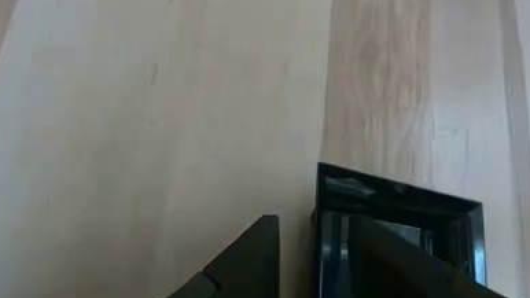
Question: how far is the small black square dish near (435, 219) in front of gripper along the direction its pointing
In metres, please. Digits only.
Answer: 0.019

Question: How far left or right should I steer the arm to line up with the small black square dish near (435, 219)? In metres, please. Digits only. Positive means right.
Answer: 0.036

